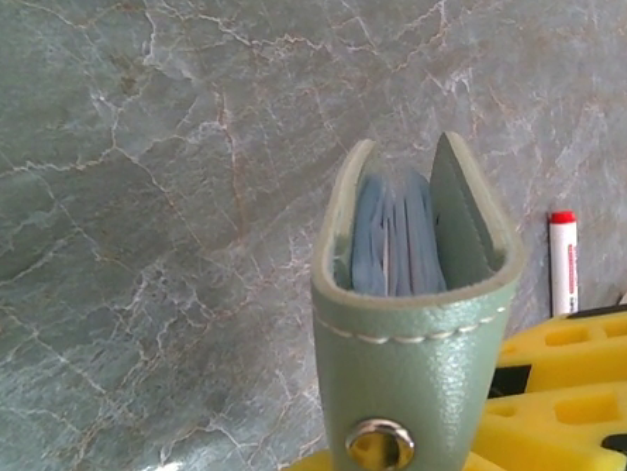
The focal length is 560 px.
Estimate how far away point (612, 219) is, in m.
0.43
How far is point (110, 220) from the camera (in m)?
0.13
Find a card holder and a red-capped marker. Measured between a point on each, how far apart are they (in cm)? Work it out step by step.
Card holder: pixel (406, 360), depth ≈ 5.1 cm
Red-capped marker: pixel (562, 223), depth ≈ 32.4 cm
Gap across the image ≈ 10.9 cm
Depth gap = 32.4 − 5.1 = 27.3 cm
Straight-line distance = √(gap across the image² + depth gap²) = √(10.9² + 27.3²) = 29.4 cm
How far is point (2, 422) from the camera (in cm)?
11.7
